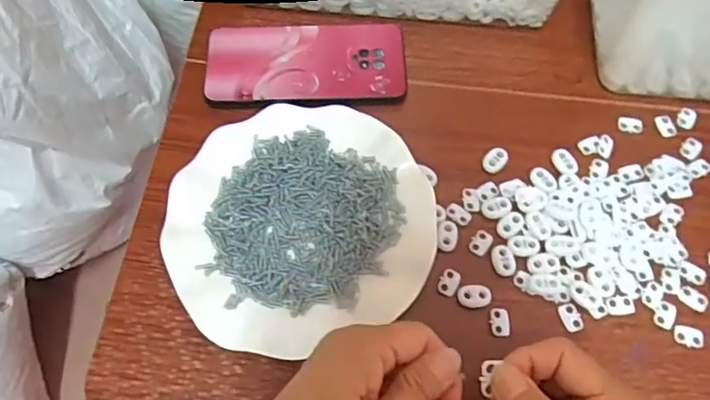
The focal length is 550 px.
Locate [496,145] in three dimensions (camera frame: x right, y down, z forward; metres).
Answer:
(0.112, -0.043, 0.430)

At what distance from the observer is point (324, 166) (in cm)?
40.7

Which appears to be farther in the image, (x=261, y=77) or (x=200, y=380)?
(x=261, y=77)

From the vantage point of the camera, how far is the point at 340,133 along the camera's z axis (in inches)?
16.48

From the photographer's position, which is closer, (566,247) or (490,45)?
(566,247)

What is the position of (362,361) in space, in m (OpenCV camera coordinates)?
(0.004, 0.077, 0.261)

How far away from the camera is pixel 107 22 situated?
2.235 feet

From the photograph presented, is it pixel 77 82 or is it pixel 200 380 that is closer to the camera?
pixel 200 380

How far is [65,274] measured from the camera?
813mm

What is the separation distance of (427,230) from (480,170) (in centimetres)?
7.6

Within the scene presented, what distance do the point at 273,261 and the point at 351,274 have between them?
0.056m

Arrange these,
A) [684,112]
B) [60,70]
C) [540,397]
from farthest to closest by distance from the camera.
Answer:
[60,70]
[684,112]
[540,397]

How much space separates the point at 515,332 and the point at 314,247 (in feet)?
0.493

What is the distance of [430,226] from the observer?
0.384 meters

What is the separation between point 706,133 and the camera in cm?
43.4

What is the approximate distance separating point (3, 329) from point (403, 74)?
611 mm

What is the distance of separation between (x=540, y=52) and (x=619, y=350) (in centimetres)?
25.4

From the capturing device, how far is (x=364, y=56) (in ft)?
1.494

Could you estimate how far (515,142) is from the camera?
0.430m

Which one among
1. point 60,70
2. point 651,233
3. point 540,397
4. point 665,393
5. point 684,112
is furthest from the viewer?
point 60,70

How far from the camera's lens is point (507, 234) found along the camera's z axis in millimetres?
398

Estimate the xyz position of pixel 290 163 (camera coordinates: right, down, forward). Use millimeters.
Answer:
(-48, -27, 405)

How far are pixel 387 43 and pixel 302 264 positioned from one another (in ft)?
0.669
